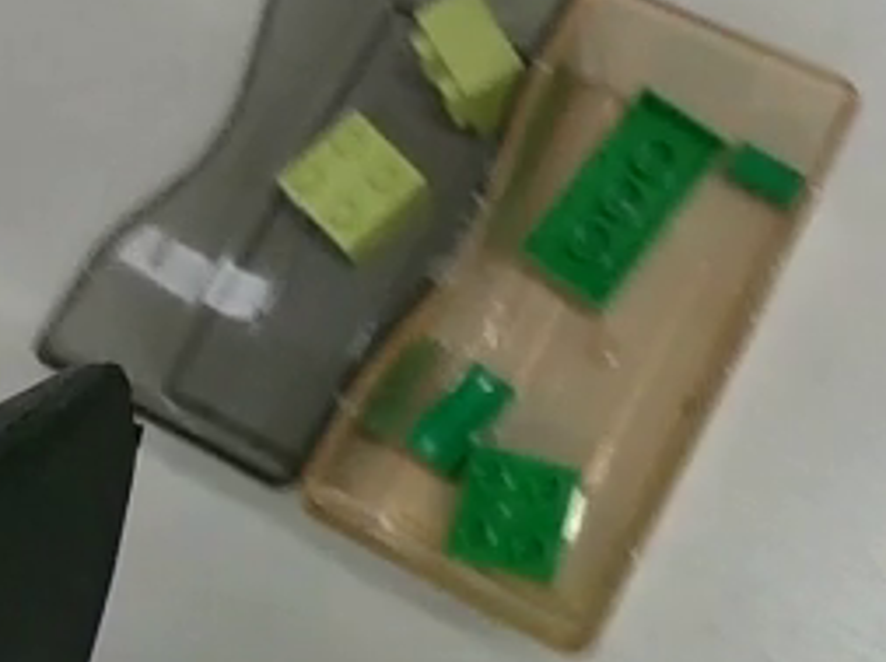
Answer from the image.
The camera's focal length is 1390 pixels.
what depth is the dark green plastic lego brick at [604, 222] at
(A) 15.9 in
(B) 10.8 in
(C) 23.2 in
A
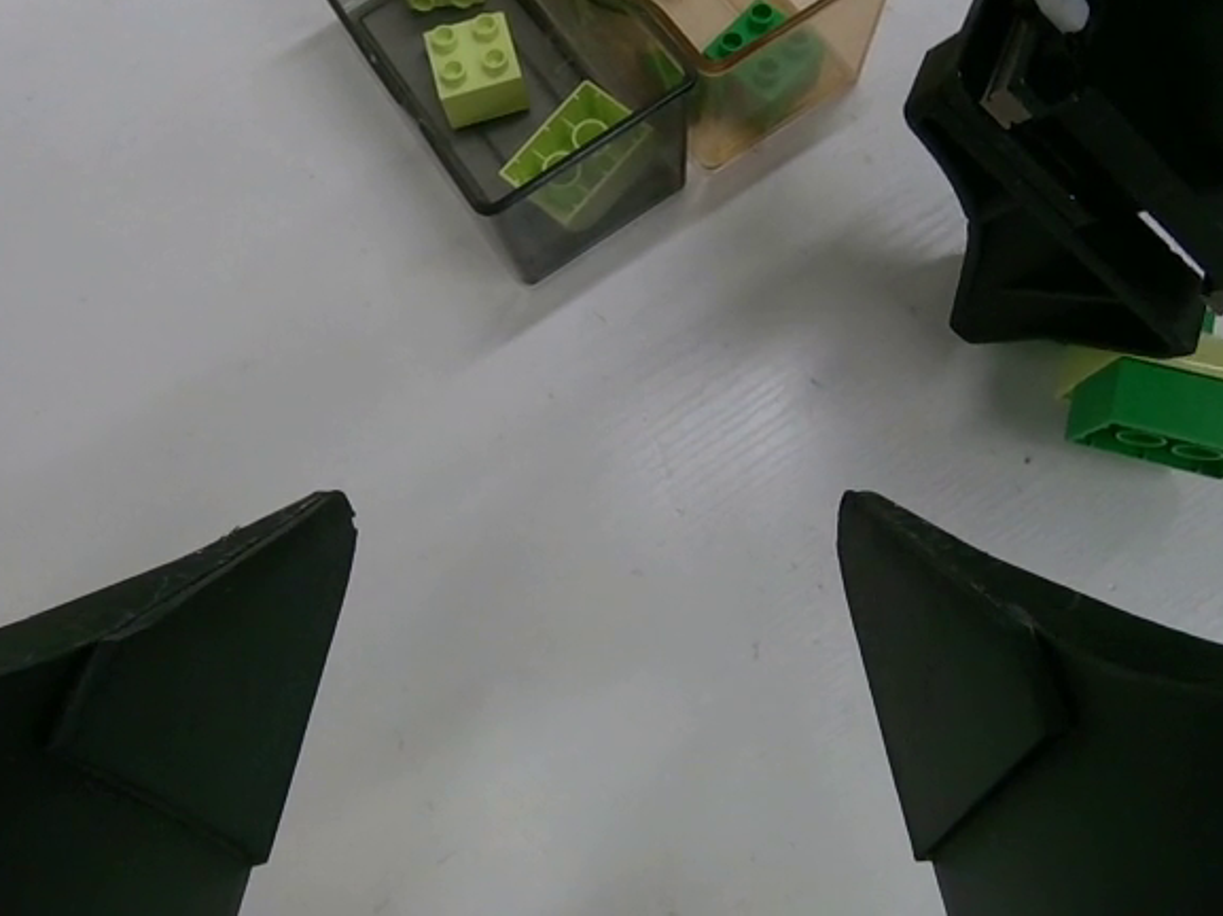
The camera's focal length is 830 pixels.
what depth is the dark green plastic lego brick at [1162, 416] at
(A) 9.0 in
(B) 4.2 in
A
